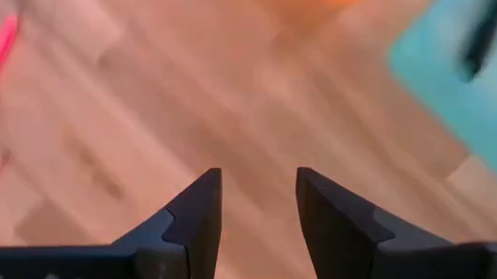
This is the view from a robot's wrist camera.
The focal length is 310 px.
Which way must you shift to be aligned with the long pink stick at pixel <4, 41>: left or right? The answer is left.
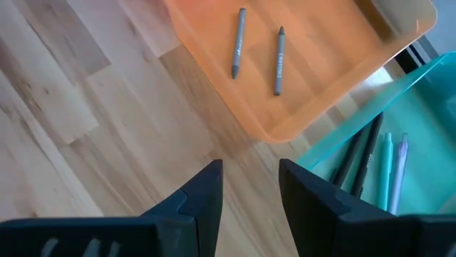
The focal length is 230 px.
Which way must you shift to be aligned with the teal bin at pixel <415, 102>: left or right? The answer is right.
